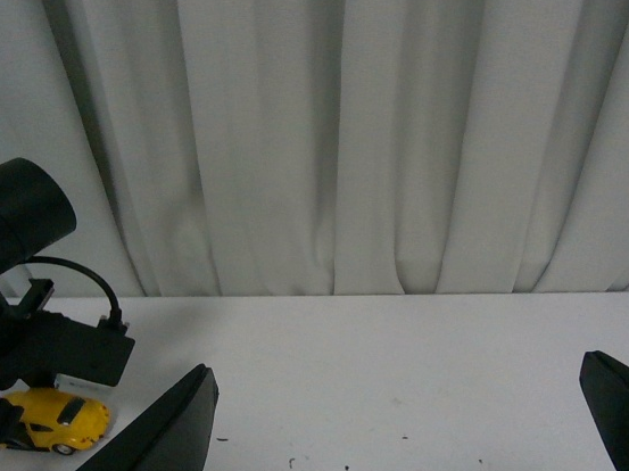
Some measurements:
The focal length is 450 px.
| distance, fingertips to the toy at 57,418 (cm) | 35.1 |
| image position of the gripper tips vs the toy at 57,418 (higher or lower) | higher |
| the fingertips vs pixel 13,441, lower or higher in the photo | higher |
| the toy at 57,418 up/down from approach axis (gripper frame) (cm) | down: 20.8 |
